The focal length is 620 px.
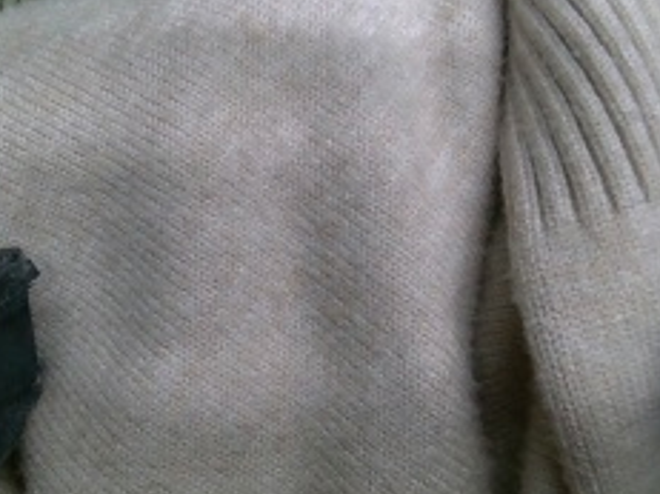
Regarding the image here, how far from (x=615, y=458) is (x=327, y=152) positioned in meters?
0.060

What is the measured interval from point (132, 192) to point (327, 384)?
0.148ft

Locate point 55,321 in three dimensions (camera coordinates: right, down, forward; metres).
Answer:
(-0.041, 0.011, 0.089)

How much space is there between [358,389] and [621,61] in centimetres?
5.9

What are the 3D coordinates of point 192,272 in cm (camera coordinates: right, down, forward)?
(-2.3, 0.4, 10.3)

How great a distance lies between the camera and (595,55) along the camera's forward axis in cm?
7.9

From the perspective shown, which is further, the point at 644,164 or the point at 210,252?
the point at 210,252

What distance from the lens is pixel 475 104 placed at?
0.282ft

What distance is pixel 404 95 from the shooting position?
99 mm

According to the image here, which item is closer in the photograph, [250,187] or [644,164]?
[644,164]

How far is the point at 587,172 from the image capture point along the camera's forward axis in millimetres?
79

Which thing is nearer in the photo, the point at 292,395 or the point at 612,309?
the point at 612,309

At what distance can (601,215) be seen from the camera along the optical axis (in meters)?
0.079

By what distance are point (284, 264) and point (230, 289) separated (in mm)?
10

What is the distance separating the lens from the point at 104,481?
0.288ft

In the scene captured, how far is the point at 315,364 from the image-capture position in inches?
4.03

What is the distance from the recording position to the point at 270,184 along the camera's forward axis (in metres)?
0.102

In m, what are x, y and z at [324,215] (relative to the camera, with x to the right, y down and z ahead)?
(-0.001, -0.005, 0.101)

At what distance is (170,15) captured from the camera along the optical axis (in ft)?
0.334

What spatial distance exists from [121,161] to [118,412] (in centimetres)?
4.0
